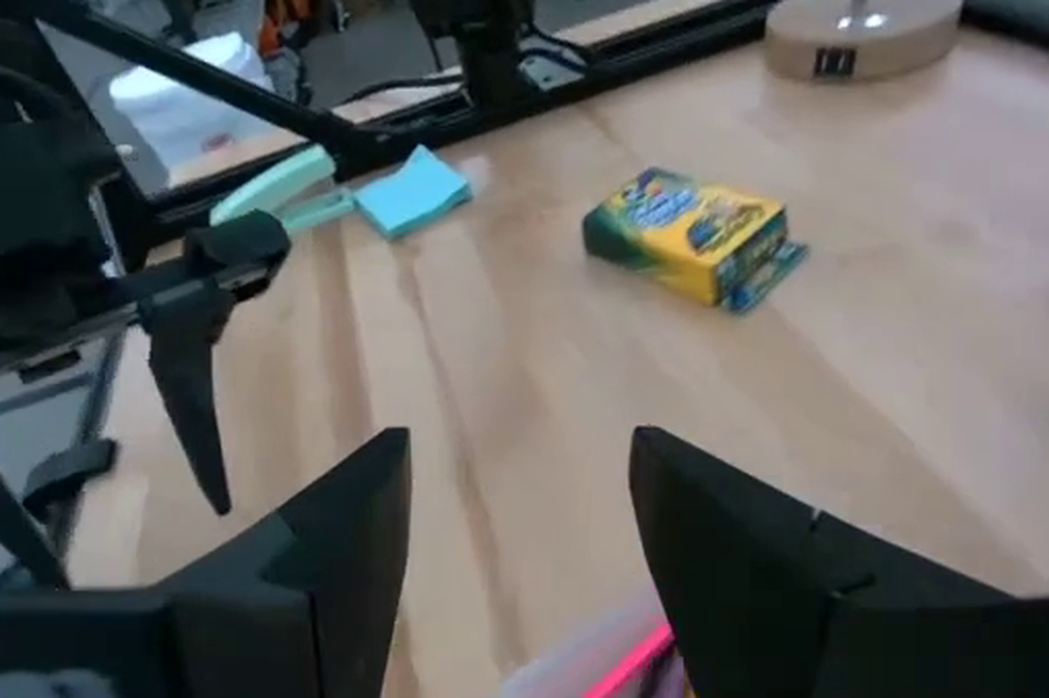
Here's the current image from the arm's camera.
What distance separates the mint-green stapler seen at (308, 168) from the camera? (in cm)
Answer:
roughly 54.6 cm
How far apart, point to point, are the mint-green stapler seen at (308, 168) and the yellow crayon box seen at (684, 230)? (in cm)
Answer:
roughly 30.6 cm
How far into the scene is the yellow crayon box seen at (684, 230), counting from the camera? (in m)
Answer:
roughly 0.392 m
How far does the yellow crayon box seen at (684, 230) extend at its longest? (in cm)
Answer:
roughly 11.9 cm
